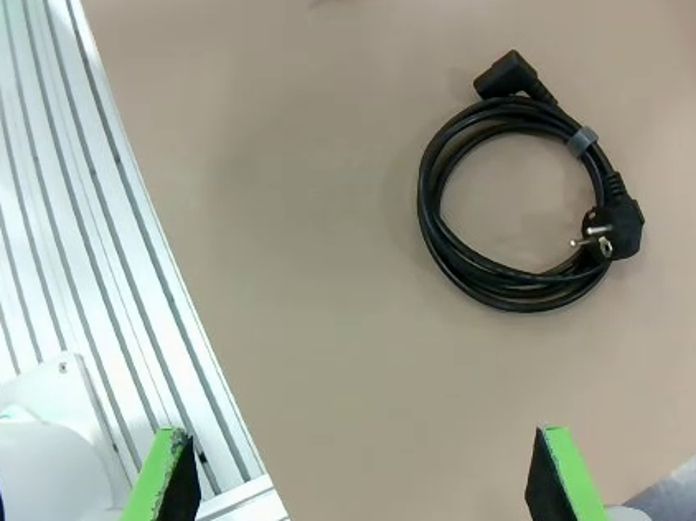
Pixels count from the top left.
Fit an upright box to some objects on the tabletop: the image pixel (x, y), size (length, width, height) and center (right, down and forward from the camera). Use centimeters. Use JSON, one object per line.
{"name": "coiled black power cable", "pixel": [513, 98], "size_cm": [15.8, 14.4, 4.0], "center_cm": [11.1, -4.6, 38.3]}

